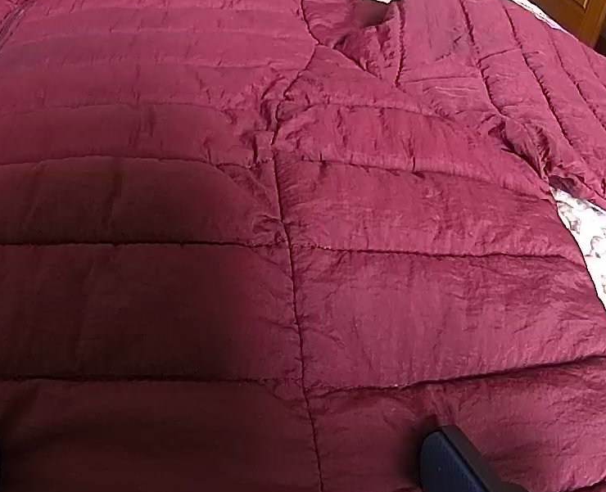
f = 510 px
1. Depth-wise, how much farther is point (559, 372) than point (22, 440) (cm)?
3.2
2. Has point (236, 218) got more than 30 cm of space between it and the camera? (Y/N)
N
3. Is point (316, 286) more than 8 cm from where the picture was taken? (Y/N)
Y
4. How much distance lies between point (463, 233) and point (236, 218), point to point (cm)?
6.7
5. For the log: distance between point (316, 286) and point (22, 440) (cm)?
7.8
